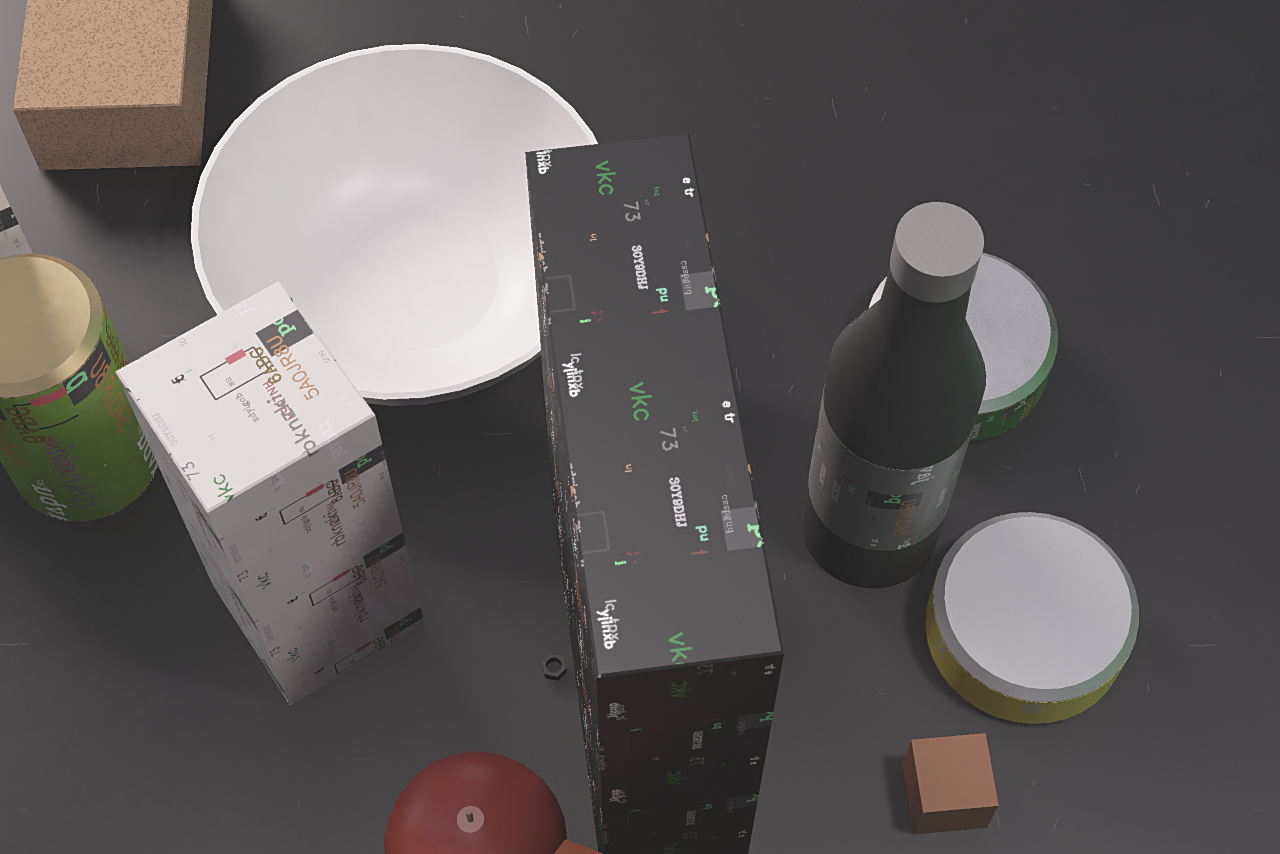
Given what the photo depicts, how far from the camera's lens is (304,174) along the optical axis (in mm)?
959

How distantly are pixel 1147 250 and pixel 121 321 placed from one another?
0.481 m

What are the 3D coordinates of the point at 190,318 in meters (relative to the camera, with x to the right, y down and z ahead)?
(-0.208, -0.050, 0.948)

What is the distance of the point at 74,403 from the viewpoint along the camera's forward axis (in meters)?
0.815

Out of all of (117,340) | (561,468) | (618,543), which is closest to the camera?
(618,543)

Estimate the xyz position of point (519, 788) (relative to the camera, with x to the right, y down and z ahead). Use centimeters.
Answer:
(-4.6, 13.8, 78.3)

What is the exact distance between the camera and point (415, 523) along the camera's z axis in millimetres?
900

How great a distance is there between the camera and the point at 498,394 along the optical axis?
930 mm

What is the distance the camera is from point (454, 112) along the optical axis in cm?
96.5

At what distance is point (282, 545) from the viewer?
743mm

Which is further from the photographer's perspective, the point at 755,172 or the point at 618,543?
the point at 755,172

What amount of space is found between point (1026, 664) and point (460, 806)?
237 millimetres

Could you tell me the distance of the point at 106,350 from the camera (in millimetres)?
818

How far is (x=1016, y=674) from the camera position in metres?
0.831

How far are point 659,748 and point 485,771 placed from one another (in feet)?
0.525

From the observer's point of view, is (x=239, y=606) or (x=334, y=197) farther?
(x=334, y=197)

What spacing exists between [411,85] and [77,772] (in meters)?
0.346
